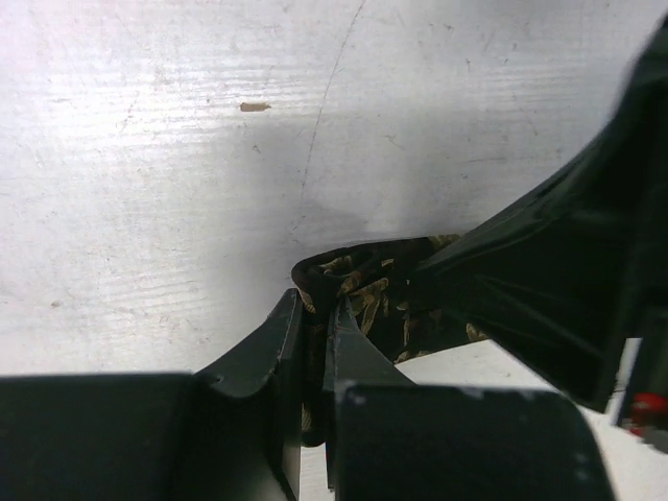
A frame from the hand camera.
range to the surface at (388, 88) ... 17.9 cm
the surface at (497, 80) camera distance ... 18.6 cm
the surface at (227, 173) depth from viewpoint ... 17.8 cm
the surface at (42, 157) range from camera ... 16.4 cm
